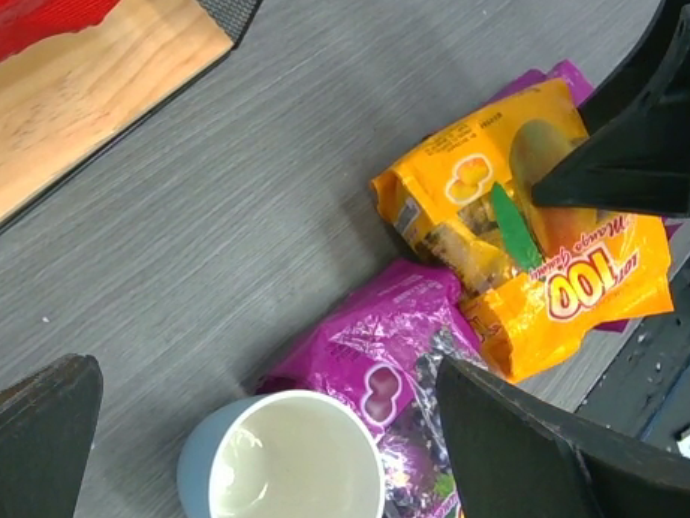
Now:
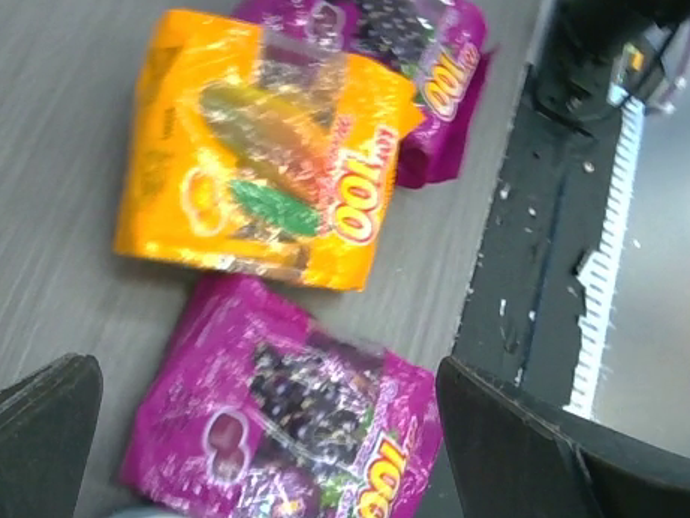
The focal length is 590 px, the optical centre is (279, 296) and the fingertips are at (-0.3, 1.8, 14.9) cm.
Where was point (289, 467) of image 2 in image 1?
[417, 444]
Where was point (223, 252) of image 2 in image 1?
[450, 220]
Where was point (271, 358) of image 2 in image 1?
[447, 345]
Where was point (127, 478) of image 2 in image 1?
[293, 371]
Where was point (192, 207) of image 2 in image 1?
[456, 175]
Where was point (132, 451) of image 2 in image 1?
[304, 351]
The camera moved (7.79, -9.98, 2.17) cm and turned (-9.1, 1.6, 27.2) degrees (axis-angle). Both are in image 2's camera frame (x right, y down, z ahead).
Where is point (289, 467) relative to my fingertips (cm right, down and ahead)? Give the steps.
In image 1: (417, 444)
Lens distortion: small
With the camera's turn undone = (417, 444) rotated by (9.1, -1.6, -27.2) degrees = (428, 277)
Disparity in y = 277 - 467 = -190 px
Pixels from centre = 277 - 296 = -19 px
Depth = (focal length * move down - pixels from centre * move ahead) / disparity = (590 * (-9.98) - (-19) * 2.17) / (-190) = (-5888.2 - (-41.23)) / (-190) = -5846.97 / (-190) = 30.8 cm
Right of the camera = (x - centre x) * depth / focal length = (289 - 279) * 30.8 / 590 = 0.5 cm
Down from the camera = (y - centre y) * depth / focal length = (467 - 296) * 30.8 / 590 = 8.9 cm
Offset = (right, down, depth) - fingertips = (0.5, 8.9, 30.8) - (-0.3, 1.8, 14.9) = (0.8, 7.1, 15.9) cm
Between the fingers? no
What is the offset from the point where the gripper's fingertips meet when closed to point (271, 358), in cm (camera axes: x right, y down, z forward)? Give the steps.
In image 1: (447, 345)
Lens distortion: small
With the camera's turn undone = (447, 345) rotated by (9.1, -1.6, -27.2) degrees = (413, 176)
Disparity in y = 176 - 358 = -182 px
Pixels from centre = 176 - 296 = -120 px
Depth = (focal length * move down - pixels from centre * move ahead) / disparity = (590 * (-9.98) - (-120) * 2.17) / (-182) = (-5888.2 - (-260.4)) / (-182) = -5627.8 / (-182) = 30.9 cm
Right of the camera = (x - centre x) * depth / focal length = (271 - 279) * 30.9 / 590 = -0.4 cm
Down from the camera = (y - centre y) * depth / focal length = (358 - 296) * 30.9 / 590 = 3.2 cm
Offset = (right, down, depth) - fingertips = (-0.4, 3.2, 30.9) - (-0.3, 1.8, 14.9) = (-0.1, 1.4, 16.0) cm
Between the fingers? no
